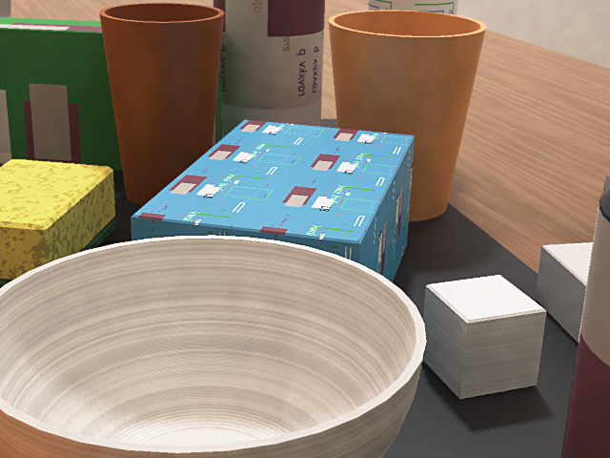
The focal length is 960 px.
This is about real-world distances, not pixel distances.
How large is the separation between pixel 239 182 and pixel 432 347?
0.365 ft

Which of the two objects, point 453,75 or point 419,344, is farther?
point 453,75

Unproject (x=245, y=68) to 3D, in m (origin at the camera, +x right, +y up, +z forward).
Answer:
(-0.039, 0.106, 0.635)

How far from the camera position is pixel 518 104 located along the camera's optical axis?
33.09 inches

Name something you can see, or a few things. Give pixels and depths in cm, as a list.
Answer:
- cube [482, 336]: 37.6 cm
- sponge [51, 213]: 46.2 cm
- cup [409, 88]: 52.6 cm

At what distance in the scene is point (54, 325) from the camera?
0.344m

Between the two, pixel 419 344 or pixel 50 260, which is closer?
pixel 419 344

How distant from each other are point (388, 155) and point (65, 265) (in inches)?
7.35

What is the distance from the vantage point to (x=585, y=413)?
0.262 m

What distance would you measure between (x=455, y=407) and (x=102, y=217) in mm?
233

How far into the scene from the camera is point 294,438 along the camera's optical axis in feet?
0.807

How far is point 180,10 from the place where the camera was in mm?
590

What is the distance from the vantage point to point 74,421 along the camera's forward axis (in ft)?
1.106

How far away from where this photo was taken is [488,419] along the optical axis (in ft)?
1.220

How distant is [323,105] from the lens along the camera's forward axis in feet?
2.688

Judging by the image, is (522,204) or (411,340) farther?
(522,204)

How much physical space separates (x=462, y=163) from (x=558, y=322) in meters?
0.246

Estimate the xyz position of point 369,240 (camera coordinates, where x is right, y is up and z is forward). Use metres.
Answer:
(0.026, -0.005, 0.390)
